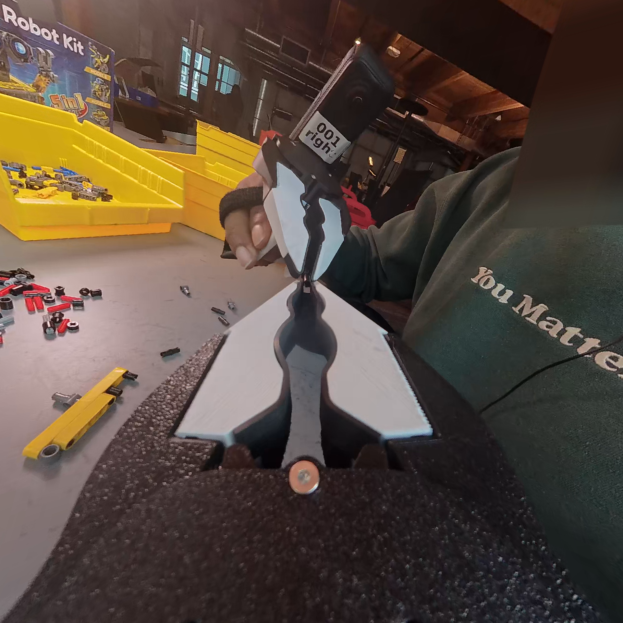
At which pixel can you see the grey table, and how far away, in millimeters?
[141, 303], 281 millimeters

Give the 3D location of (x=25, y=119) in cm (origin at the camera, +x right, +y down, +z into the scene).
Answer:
(-46.4, -31.2, 42.5)

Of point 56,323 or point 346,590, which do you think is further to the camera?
point 56,323

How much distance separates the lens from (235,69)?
4208 millimetres

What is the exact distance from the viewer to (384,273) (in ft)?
1.360

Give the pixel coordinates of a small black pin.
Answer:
[306, 284]

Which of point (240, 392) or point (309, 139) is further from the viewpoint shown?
point (309, 139)

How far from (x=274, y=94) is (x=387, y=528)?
6148 millimetres

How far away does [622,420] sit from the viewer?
14.6cm

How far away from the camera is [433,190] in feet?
1.179

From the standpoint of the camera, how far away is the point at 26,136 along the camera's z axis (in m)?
0.434

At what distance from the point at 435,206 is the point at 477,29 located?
13.074ft

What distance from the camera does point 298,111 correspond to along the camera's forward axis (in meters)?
4.860

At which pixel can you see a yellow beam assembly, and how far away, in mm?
(77, 411), 166 mm

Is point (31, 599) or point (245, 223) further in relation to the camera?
point (245, 223)

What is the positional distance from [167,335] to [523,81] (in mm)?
4512

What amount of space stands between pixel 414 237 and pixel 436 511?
37.3cm

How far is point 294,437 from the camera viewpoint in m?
0.215

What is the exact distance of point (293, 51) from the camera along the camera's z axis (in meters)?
4.420

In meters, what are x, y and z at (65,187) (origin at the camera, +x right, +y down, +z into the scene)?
(-0.401, -0.202, 0.426)
